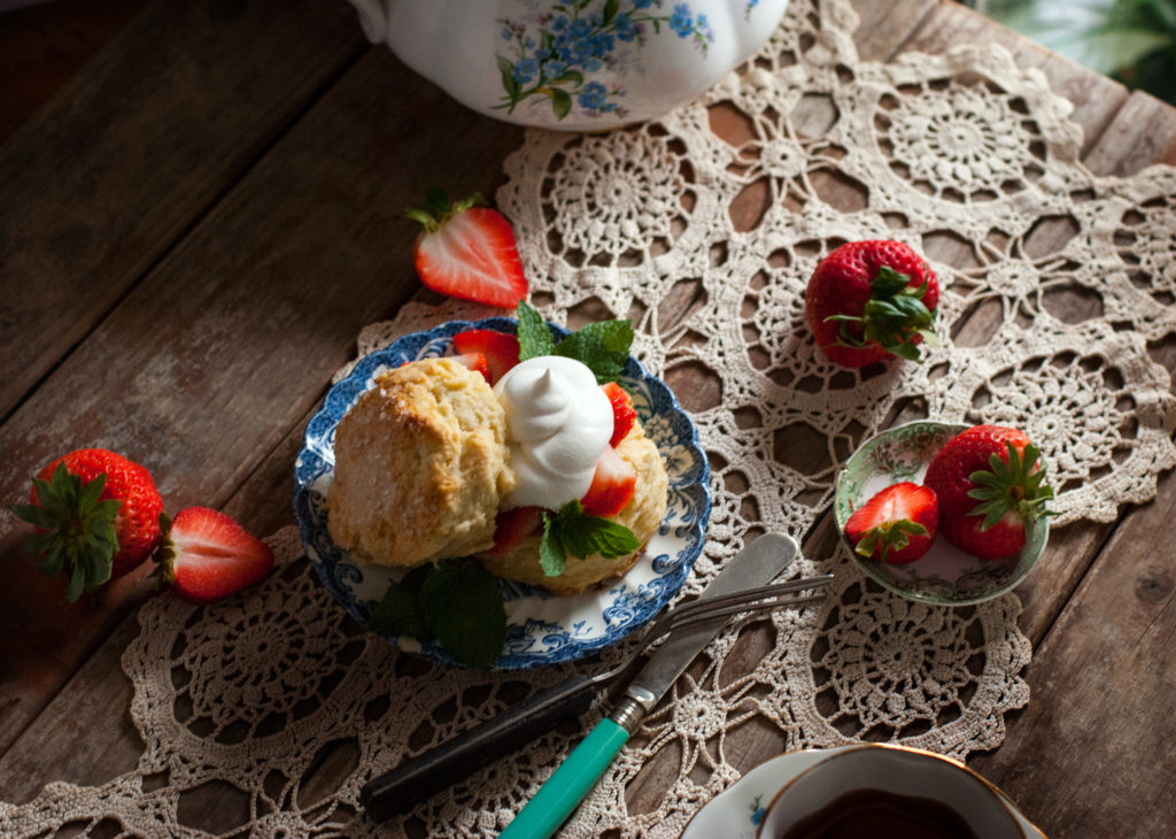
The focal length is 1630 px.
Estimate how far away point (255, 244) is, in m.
0.67
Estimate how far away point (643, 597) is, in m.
0.60
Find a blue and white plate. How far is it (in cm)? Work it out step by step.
Location: (524, 603)
Opposite edges: (298, 480), (696, 554)
Span in the image = sqrt((696 - 298)**2 + (554 - 480)**2) = 405 px
Real span ~ 15.1 cm
Distance from the camera = focal length * real span / span in the image = 1630 * 15.1 / 405 = 60.8 cm
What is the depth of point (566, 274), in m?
0.67
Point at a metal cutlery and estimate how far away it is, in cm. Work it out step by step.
Location: (583, 689)
Opposite edges: (376, 820), (830, 576)
Span in the image = sqrt((830 - 376)**2 + (820 - 576)**2) = 515 px
Real span ~ 19.1 cm
Distance from the camera = focal length * real span / span in the image = 1630 * 19.1 / 515 = 60.5 cm
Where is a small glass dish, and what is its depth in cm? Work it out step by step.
Location: (942, 556)
Opposite edges: (863, 444), (989, 599)
Span in the image = sqrt((989 - 863)**2 + (599 - 444)**2) = 200 px
Real span ~ 7.7 cm
Distance from the camera = focal length * real span / span in the image = 1630 * 7.7 / 200 = 62.8 cm
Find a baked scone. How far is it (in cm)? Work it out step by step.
Location: (419, 466)
Opposite edges: (379, 562), (463, 364)
Span in the image = sqrt((463 - 379)**2 + (562 - 364)**2) = 215 px
Real span ~ 7.4 cm
Distance from the camera = focal length * real span / span in the image = 1630 * 7.4 / 215 = 56.1 cm
